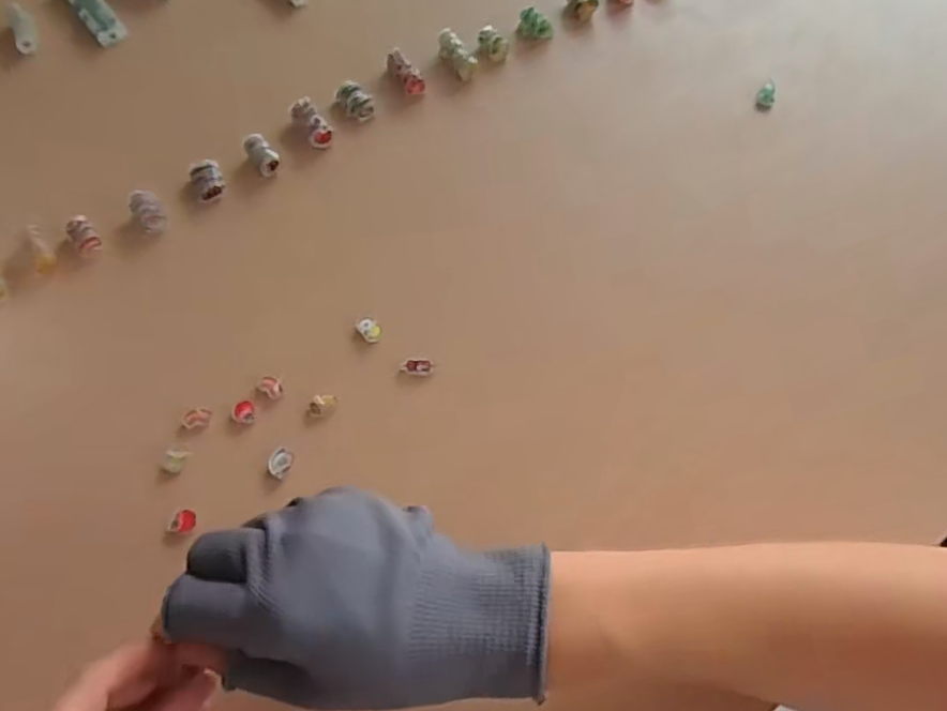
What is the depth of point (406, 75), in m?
0.463
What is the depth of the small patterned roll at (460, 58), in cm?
47.6
